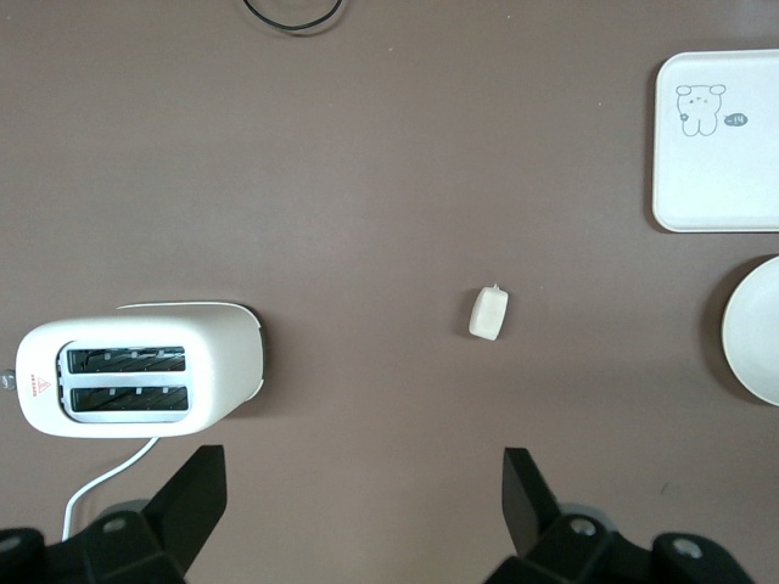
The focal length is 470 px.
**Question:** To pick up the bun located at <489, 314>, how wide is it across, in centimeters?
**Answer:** 4.0 cm

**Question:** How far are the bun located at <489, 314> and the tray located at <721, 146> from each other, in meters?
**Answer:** 0.362 m

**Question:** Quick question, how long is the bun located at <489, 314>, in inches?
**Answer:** 2.7 in

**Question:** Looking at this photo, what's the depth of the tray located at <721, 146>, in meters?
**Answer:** 0.589 m

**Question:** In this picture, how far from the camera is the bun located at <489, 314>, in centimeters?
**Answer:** 58.5 cm

